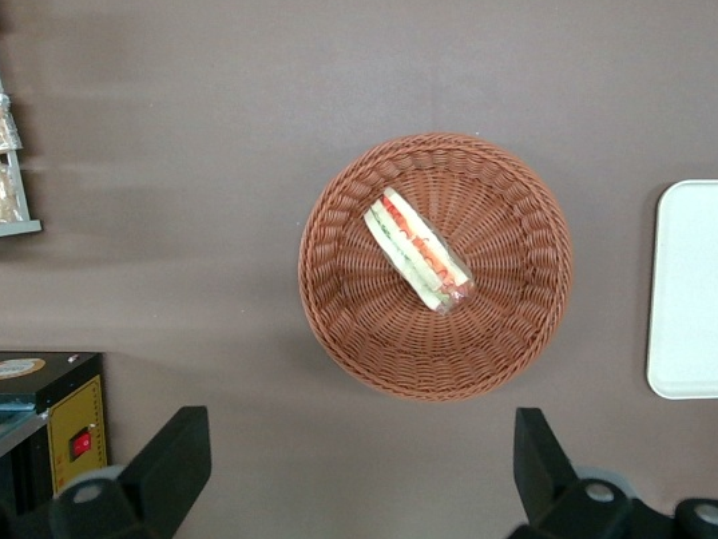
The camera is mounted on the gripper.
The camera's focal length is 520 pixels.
State whether the small triangular sandwich wedge appears to the left or right of the gripper in the photo.
Right

Which sideways move, left or right, lines the gripper up with the round reddish-brown wicker basket at x=336, y=310?
Left

Does 18 cm of forward motion overshoot the round reddish-brown wicker basket at x=336, y=310, in terms of where the gripper's fingertips end up? Write 1 for yes and 0 for no.
0

